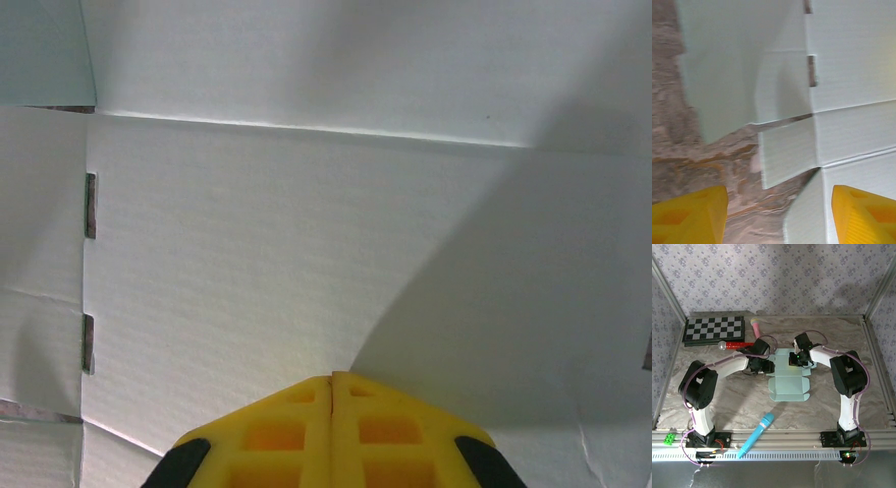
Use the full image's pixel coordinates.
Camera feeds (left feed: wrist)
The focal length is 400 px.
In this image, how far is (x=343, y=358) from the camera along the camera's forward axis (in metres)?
0.094

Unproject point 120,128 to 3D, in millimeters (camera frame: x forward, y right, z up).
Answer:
(112, -59, 33)

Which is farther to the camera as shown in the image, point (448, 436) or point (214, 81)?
point (214, 81)

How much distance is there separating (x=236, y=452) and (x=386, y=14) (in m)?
0.087

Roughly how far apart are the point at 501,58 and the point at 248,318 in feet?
0.269

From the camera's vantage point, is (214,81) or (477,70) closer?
(477,70)

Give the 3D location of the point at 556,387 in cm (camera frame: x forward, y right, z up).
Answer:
(7.8, 4.5, -2.8)

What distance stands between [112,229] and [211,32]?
0.208ft

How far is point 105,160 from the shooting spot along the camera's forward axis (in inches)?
4.54

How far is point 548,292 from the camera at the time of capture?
0.076m

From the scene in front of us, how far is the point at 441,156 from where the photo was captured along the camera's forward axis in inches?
3.20

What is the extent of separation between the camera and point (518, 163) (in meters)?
0.076

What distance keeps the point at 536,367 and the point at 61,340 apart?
0.468 feet

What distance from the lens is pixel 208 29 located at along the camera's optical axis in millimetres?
98

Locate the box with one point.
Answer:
[306,234]

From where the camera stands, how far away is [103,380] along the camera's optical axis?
0.127m

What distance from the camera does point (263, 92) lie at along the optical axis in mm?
95

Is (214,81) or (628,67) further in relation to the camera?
(214,81)
